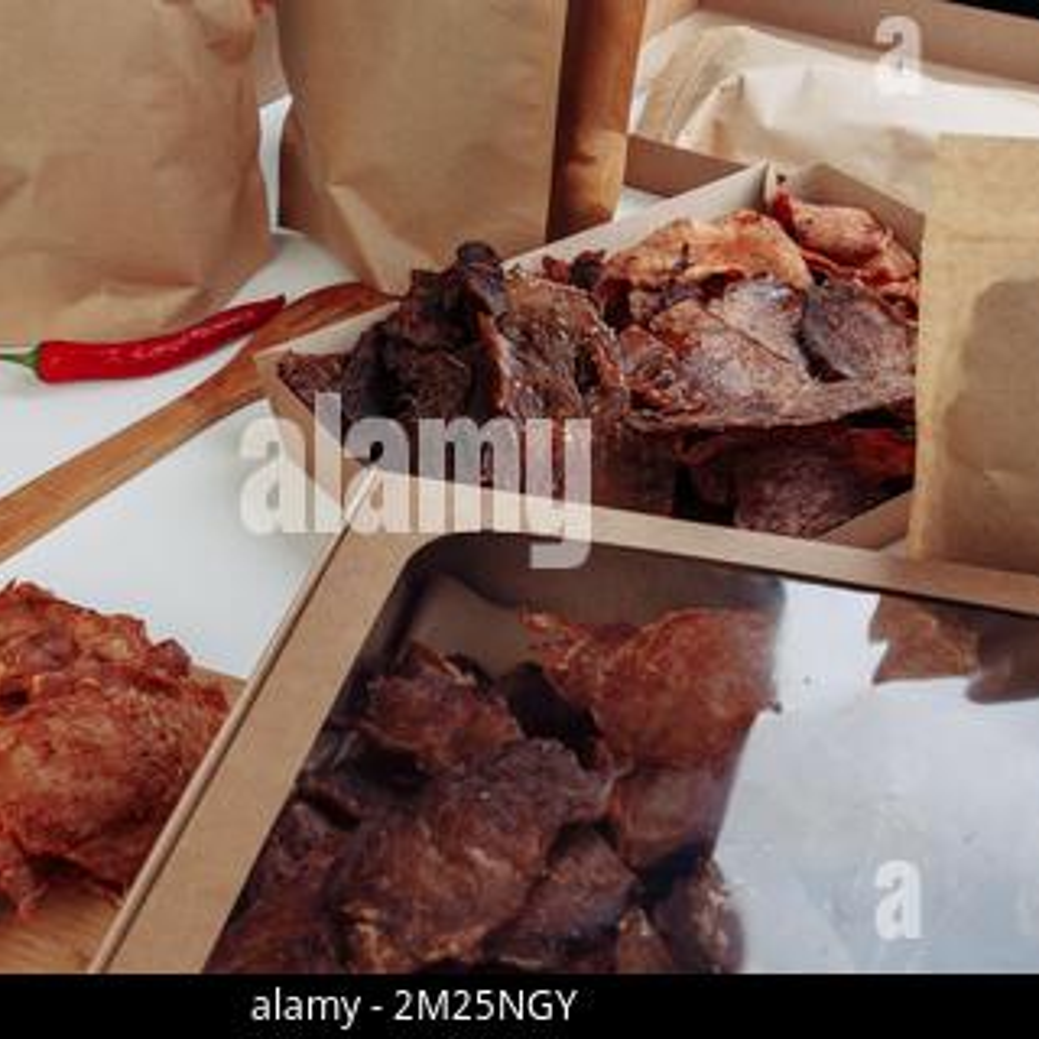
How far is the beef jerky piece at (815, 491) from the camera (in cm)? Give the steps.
Endpoints: (734, 486), (878, 495)
Physical size ≈ 3.9 cm
Size in the image = √((878 - 734)² + (495 - 486)²) = 144 px
Focal length ≈ 1360 px
Distance from the camera = focal length · physical size / size in the image = 1360 · 3.9 / 144 = 36.8 cm
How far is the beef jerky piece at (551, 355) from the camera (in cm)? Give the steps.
Endpoints: (526, 273), (526, 419)
Physical size ≈ 4.3 cm
Size in the image = 419 - 273 = 146 px
Distance from the camera = focal length · physical size / size in the image = 1360 · 4.3 / 146 = 40.1 cm
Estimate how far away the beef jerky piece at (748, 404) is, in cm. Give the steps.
Endpoints: (632, 424), (915, 380)
Physical size ≈ 8.0 cm
Size in the image = √((915 - 632)² + (424 - 380)²) = 286 px
Distance from the camera = focal length · physical size / size in the image = 1360 · 8.0 / 286 = 38.0 cm
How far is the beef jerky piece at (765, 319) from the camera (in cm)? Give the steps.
Endpoints: (711, 303), (808, 359)
Physical size ≈ 3.6 cm
Size in the image = √((808 - 711)² + (359 - 303)²) = 112 px
Distance from the camera = focal length · physical size / size in the image = 1360 · 3.6 / 112 = 43.7 cm
